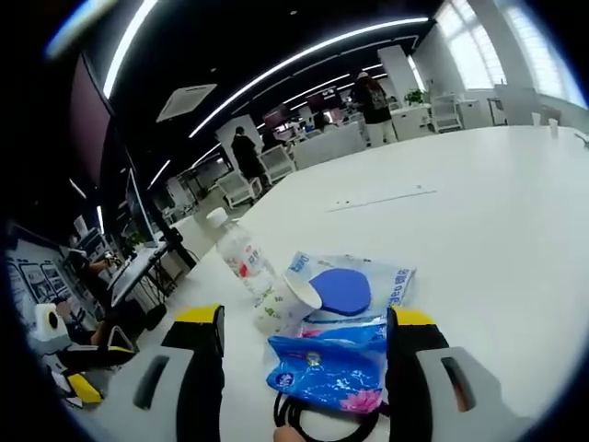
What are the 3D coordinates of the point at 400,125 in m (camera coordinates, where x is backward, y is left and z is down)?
(-2.393, -1.472, -1.494)

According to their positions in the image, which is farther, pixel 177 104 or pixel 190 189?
pixel 190 189

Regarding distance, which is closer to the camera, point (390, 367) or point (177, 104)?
point (390, 367)

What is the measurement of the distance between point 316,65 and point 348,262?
18.717 feet

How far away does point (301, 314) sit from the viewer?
0.706 feet

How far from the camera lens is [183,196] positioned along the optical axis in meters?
4.718

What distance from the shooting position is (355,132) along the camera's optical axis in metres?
1.036

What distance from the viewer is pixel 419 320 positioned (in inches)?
3.13

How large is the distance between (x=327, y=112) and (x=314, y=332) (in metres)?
3.434

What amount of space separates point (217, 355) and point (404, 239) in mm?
323

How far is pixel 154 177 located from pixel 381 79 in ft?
22.330

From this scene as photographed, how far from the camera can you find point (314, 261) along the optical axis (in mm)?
345

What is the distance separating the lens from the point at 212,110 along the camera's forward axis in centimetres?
386.3

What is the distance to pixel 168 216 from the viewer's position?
4.350 m

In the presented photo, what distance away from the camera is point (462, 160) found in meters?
0.424

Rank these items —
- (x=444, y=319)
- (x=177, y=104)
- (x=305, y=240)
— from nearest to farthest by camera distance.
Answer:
1. (x=444, y=319)
2. (x=305, y=240)
3. (x=177, y=104)

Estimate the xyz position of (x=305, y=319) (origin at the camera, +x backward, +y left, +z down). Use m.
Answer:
(-0.246, -0.002, 0.131)

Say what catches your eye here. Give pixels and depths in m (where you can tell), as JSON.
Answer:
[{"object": "bottle", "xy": [240, 261], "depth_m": 0.287}, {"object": "cup", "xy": [286, 302], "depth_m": 0.214}, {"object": "dark blue disc", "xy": [344, 286], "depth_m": 0.267}, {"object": "blue packet", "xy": [327, 367], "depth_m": 0.151}, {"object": "cable", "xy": [325, 423]}]
